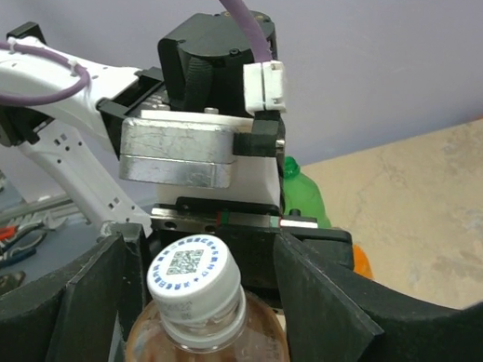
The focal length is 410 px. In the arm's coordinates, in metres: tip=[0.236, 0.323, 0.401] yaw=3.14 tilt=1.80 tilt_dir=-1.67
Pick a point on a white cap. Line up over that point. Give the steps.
White cap: pixel (194, 280)
Where the gripper would land: (198, 243)
Gap right in the picture ≈ 0.000 m
Gap up in the picture ≈ -0.021 m
Picture right, in the arm's axes = (cos(yaw), sin(yaw)) = (cos(3.14), sin(3.14)) = (-1.000, 0.002)
Picture up, in the arm's axes = (-sin(yaw), cos(yaw)) = (-0.002, -1.000)
Move = gap right · picture right + gap up · picture up = 0.000 · (-1.000, 0.002) + (-0.021) · (-0.002, -1.000) = (0.000, 0.021) m
Goal = tip + move = (0.236, 0.323) + (0.000, 0.021) = (0.236, 0.344) m
Distance to move = √(0.000² + 0.021²) = 0.021 m
Lined up already (within 0.02 m)? 0.021 ≥ 0.02, so no
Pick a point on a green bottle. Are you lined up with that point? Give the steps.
Green bottle: pixel (301, 190)
Where the gripper would land: (198, 243)
Gap right in the picture ≈ 0.050 m
Gap up in the picture ≈ 0.337 m
Picture right, in the arm's axes = (cos(yaw), sin(yaw)) = (cos(3.14), sin(3.14)) = (-1.000, 0.002)
Picture up, in the arm's axes = (-sin(yaw), cos(yaw)) = (-0.002, -1.000)
Move = gap right · picture right + gap up · picture up = 0.050 · (-1.000, 0.002) + 0.337 · (-0.002, -1.000) = (-0.051, -0.337) m
Goal = tip + move = (0.236, 0.323) + (-0.051, -0.337) = (0.185, -0.014) m
Distance to move = √((-0.051)² + (-0.337)²) = 0.341 m
Lined up (within 0.02 m)? 0.341 ≥ 0.02, so no
